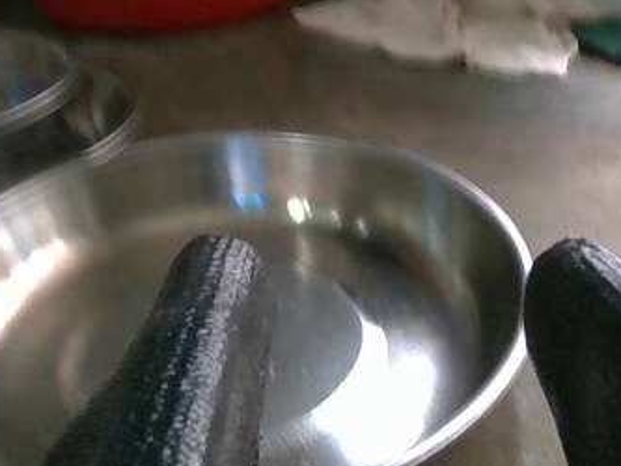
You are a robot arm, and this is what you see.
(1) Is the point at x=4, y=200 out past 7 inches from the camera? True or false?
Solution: true
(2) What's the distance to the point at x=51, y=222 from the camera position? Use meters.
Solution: approximately 0.287 meters
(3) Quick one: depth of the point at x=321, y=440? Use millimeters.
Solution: approximately 218 millimeters
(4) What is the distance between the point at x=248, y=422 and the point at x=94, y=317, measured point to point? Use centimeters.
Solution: approximately 20.7 centimeters
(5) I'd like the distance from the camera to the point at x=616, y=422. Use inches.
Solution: approximately 3.0 inches
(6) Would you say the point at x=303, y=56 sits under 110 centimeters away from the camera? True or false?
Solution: true
